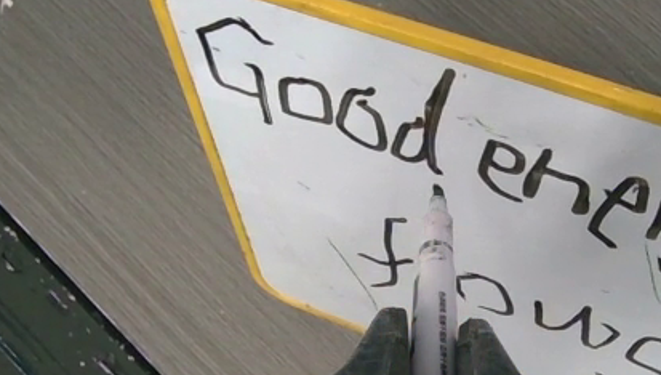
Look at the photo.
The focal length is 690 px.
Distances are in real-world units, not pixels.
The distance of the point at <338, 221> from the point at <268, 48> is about 8.8 centimetres.
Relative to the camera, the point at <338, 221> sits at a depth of 29.0 centimetres.
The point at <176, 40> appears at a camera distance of 24.8 centimetres.
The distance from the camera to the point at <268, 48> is 22.7 centimetres.
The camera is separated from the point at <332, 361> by 39.7 centimetres.
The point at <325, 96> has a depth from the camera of 23.2 centimetres.
